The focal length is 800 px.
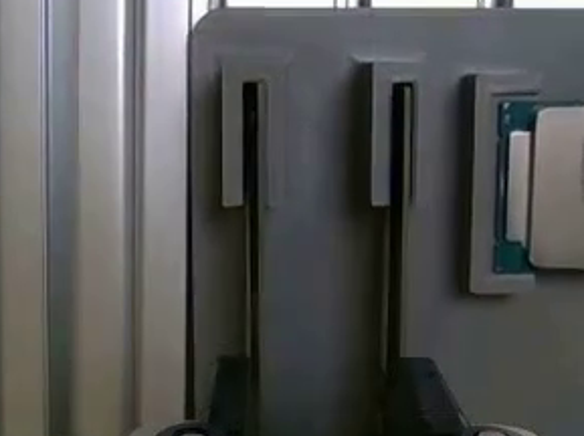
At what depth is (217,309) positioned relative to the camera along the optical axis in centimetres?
22.5

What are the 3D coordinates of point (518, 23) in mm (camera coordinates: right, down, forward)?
(61, -53, 215)

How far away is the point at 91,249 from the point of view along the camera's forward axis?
0.224m

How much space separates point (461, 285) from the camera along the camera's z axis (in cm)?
22.5

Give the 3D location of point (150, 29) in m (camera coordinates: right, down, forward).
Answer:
(-0.039, -0.052, 0.216)

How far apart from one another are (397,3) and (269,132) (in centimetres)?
5.7

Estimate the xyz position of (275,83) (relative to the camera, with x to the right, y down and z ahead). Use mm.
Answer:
(-4, -33, 192)

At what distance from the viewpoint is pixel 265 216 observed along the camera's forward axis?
0.218 metres

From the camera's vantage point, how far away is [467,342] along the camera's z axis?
0.227 m

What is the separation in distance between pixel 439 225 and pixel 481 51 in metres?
0.049

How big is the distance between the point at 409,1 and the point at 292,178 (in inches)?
2.32

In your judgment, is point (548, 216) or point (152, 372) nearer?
point (548, 216)

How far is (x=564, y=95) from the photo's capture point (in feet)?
0.712

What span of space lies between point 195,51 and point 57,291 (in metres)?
0.078

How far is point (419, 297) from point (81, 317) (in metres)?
0.095

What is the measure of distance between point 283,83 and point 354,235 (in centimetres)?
5.0

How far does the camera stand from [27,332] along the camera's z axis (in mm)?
225

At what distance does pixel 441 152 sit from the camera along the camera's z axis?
0.217m

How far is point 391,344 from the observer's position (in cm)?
22.3
